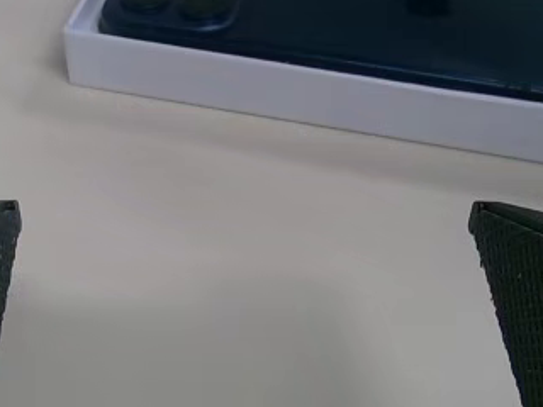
**Tell me the distance between the camera and the point at [350, 367]. Answer in inches.**
5.4 in

**Tell me the distance between the camera and the point at [394, 82]. Answer in inches.**
7.5 in

**Tell me the distance between the camera and the point at [428, 138]. Answer in inches.**
7.9 in

**Tell me the distance between the camera and the point at [27, 34]. Answer in inches.**
8.3 in

**Tell me the distance between the camera and the point at [413, 14]. Answer in inches.**
8.4 in

**Tell me the distance between the camera and the point at [173, 173]. Answer in inches.**
7.1 in

